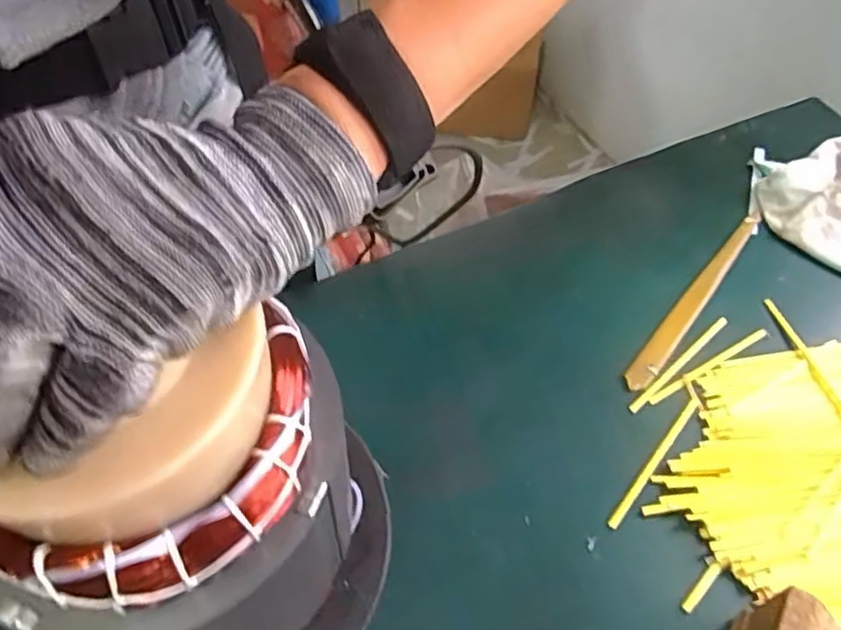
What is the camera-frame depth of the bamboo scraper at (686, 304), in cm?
50.2
